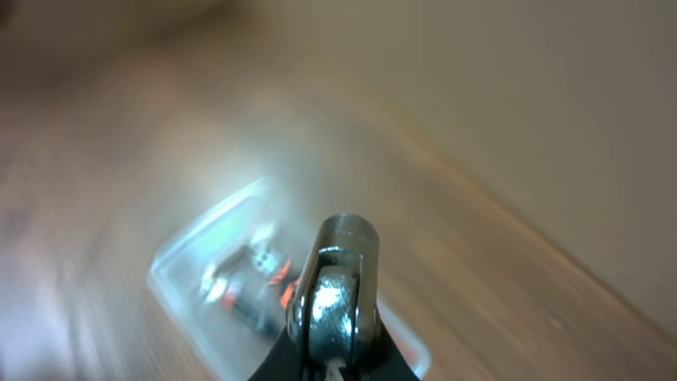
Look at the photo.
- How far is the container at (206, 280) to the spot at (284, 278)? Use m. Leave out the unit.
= 0.114
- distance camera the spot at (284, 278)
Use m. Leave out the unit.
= 0.515
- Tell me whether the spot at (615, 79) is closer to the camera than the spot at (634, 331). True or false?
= true
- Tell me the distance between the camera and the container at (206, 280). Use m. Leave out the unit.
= 0.508
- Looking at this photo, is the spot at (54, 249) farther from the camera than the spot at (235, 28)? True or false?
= false
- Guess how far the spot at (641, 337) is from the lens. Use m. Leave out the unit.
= 0.492
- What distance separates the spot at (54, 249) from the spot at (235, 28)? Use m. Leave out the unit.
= 0.592
